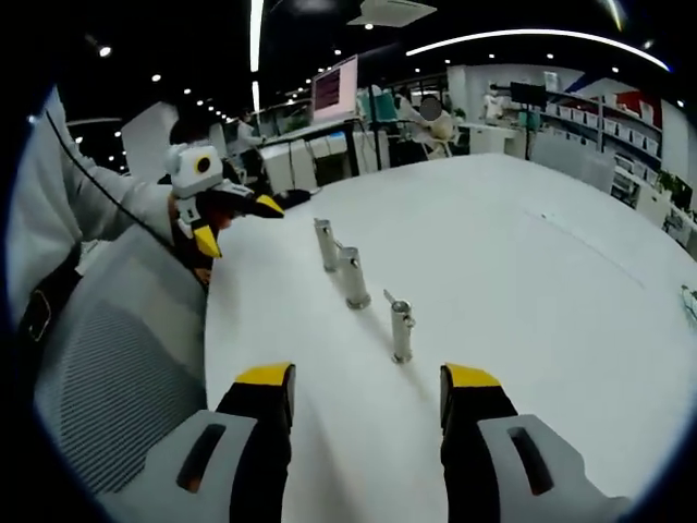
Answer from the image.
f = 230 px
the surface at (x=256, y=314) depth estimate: 0.249 metres
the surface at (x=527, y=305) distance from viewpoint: 0.197 metres
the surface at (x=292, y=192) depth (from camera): 0.521 metres
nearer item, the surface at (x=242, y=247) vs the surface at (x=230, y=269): The surface at (x=230, y=269)
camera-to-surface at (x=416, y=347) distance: 0.189 metres
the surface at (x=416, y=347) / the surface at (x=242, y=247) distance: 0.351 metres
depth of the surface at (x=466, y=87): 3.792 metres
